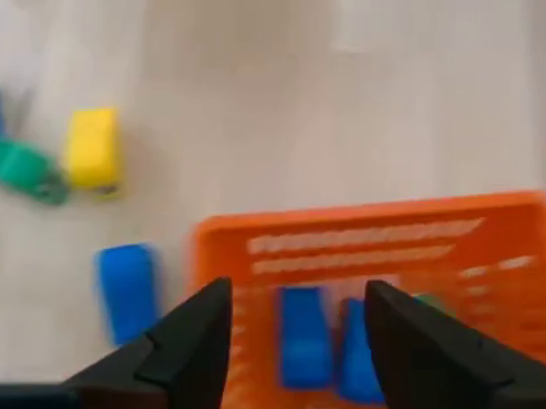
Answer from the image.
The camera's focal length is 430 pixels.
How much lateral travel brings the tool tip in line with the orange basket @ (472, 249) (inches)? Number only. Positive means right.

2.6

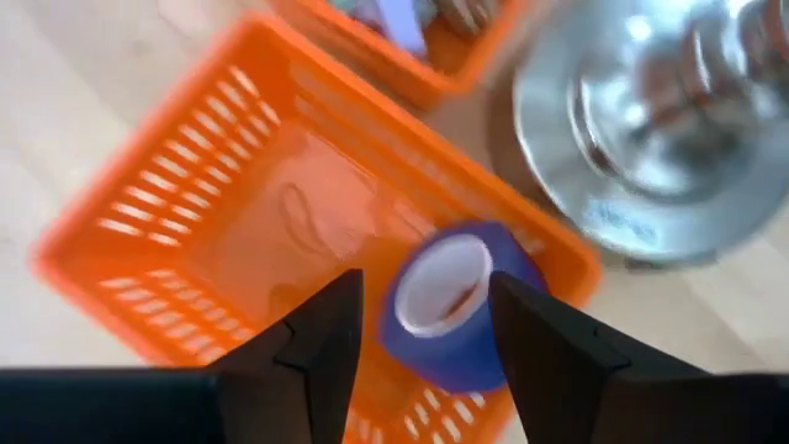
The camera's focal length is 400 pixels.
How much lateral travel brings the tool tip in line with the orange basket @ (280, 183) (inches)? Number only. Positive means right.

-2.5

